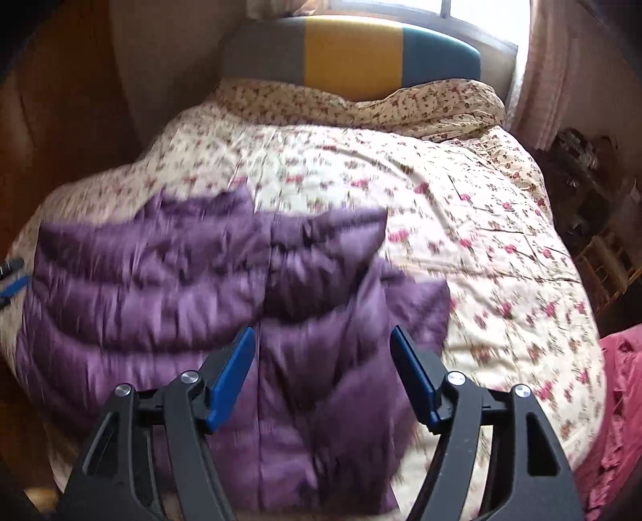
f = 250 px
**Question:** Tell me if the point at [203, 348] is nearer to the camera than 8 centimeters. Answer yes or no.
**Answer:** no

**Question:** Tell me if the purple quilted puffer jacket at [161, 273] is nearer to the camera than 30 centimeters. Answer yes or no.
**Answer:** yes

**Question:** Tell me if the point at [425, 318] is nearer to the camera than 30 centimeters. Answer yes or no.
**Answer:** yes

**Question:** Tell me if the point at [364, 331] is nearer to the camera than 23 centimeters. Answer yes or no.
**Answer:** yes

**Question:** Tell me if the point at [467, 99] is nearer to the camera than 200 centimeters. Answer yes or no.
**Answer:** yes

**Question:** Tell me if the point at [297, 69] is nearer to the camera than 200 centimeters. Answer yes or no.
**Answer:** yes

